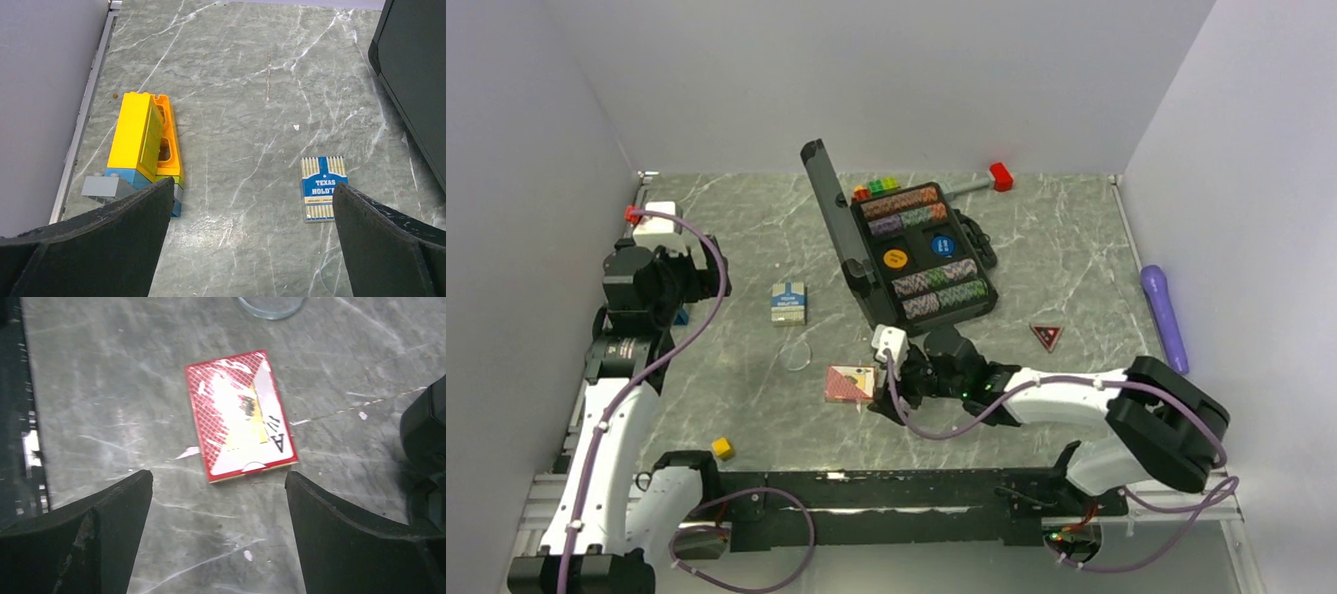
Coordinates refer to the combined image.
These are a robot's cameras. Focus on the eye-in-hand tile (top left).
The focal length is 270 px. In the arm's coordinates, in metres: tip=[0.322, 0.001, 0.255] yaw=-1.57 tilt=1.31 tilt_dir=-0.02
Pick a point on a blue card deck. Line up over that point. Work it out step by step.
Blue card deck: pixel (323, 188)
Going straight down, the gripper lands at: (247, 239)
Offset right in the image: about 0.103 m
Offset up in the image: about 0.067 m
Image right, in the arm's axes = (cos(yaw), sin(yaw)) = (cos(-1.57), sin(-1.57)) = (0.001, -1.000)
Image up, in the arm's axes = (-sin(yaw), cos(yaw)) = (1.000, 0.001)
Move = offset right * image right + offset up * image up = 0.103 * (0.001, -1.000) + 0.067 * (1.000, 0.001) = (0.067, -0.103) m
Goal = tip + move = (0.322, 0.001) + (0.067, -0.103) = (0.389, -0.102) m
Length of the move = sqrt(0.067^2 + (-0.103)^2) = 0.123 m
Lined up to begin with (within 0.02 m)? 0.123 >= 0.02, so no
